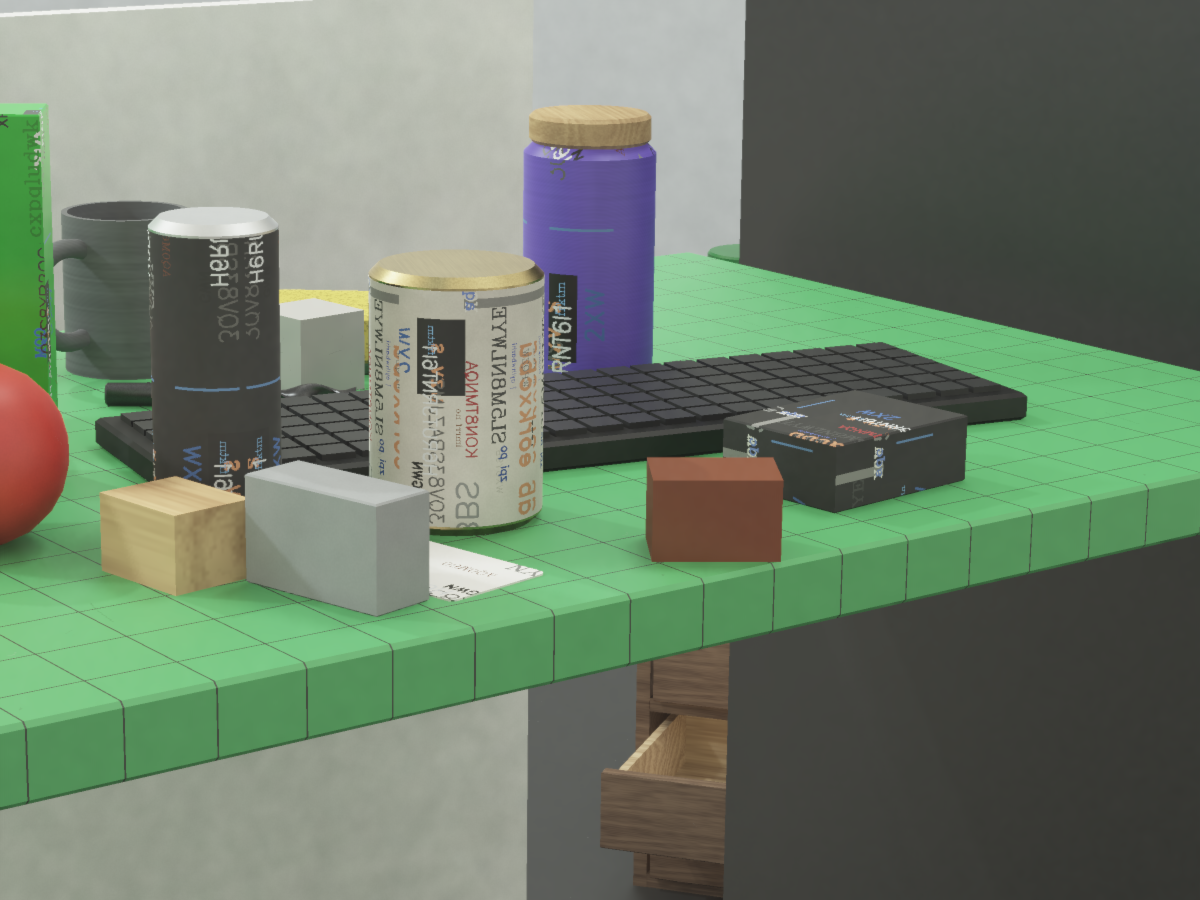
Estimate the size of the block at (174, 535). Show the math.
Physical size ≈ 5.9 cm
Endpoints: (101, 538), (245, 533)
Apparent size = √((245 - 101)² + (538 - 533)²) = 144 px
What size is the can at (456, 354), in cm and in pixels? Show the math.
Physical size ≈ 12.3 cm
Endpoints: (456, 250), (456, 535)
Apparent size = 535 - 250 = 285 px
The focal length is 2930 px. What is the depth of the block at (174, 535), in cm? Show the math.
Distance = focal length · physical size / apparent size = 2930 · 5.9 / 144 = 120.0 cm
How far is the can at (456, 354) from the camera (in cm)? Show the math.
Distance = focal length · physical size / apparent size = 2930 · 12.3 / 285 = 126.5 cm
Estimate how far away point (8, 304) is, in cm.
126.7
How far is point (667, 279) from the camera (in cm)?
179.8
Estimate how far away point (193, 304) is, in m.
1.178
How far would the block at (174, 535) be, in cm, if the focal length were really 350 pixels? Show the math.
Distance = focal length · physical size / apparent size = 350 · 5.9 / 144 = 14.3 cm
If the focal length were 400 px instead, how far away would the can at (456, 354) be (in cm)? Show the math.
Distance = focal length · physical size / apparent size = 400 · 12.3 / 285 = 17.3 cm
